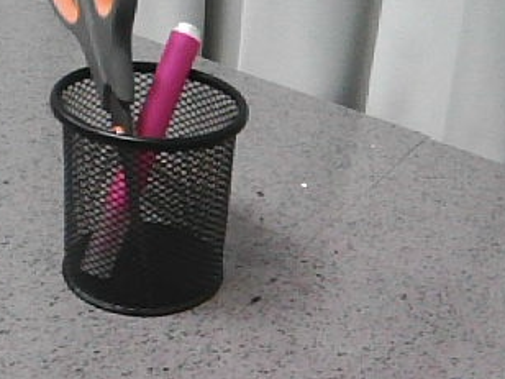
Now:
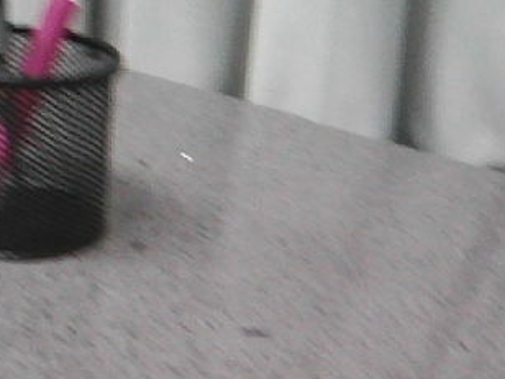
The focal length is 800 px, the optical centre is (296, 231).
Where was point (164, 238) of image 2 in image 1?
[281, 289]
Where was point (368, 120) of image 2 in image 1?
[497, 143]
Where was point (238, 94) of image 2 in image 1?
[357, 105]
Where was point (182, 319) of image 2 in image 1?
out of view
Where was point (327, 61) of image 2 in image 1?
[454, 79]
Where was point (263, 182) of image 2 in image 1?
[382, 219]
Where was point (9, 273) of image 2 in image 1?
[127, 329]
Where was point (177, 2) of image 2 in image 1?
[299, 8]
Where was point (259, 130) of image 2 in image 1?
[378, 151]
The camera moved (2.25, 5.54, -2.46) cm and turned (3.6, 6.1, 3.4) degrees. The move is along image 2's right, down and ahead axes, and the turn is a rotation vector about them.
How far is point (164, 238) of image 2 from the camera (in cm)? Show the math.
Match in image 1: (281, 289)
Lens distortion: small
With the camera's turn undone = (281, 289) rotated by (-3.6, -6.1, -3.4) degrees = (200, 344)
Shift in y = 344 − 238 = 106 px
Pixels from centre = 344 − 231 = 113 px
Depth = (focal length × move down − pixels from centre × move ahead) / shift = (800 × 5.54 − 113 × (-2.46)) / 106 = (4432 − (-277.98)) / 106 = 4709.98 / 106 = 44.4 cm
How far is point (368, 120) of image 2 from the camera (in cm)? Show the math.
Match in image 1: (497, 143)
Lens distortion: small
With the camera's turn undone = (497, 143) rotated by (-3.6, -6.1, -3.4) degrees = (404, 186)
Shift in y = 186 − 120 = 66 px
Pixels from centre = 186 − 231 = -45 px
Depth = (focal length × move down − pixels from centre × move ahead) / shift = (800 × 5.54 − (-45) × (-2.46)) / 66 = (4432 − 110.7) / 66 = 4321.3 / 66 = 65.5 cm
